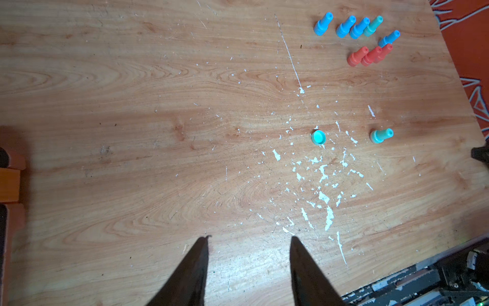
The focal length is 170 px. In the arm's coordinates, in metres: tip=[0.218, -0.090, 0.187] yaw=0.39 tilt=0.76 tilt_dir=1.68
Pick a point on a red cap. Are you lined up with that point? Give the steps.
Red cap: at (354, 60)
Going straight down, the gripper lands at: (217, 214)
Offset right in the picture ≈ 0.289 m
Offset up in the picture ≈ 0.300 m
Picture right, in the arm's axes = (cos(yaw), sin(yaw)) = (cos(0.39), sin(0.39)) = (0.925, 0.380)
Picture up, in the arm's axes = (-sin(yaw), cos(yaw)) = (-0.380, 0.925)
Move = offset right × picture right + offset up × picture up = 0.289 × (0.925, 0.380) + 0.300 × (-0.380, 0.925) = (0.153, 0.387) m
Goal = tip + move = (0.218, -0.090) + (0.153, 0.387) = (0.371, 0.297) m
Distance to move = √(0.153² + 0.387²) = 0.416 m
Lined up (within 0.02 m)? 0.416 ≥ 0.02, so no
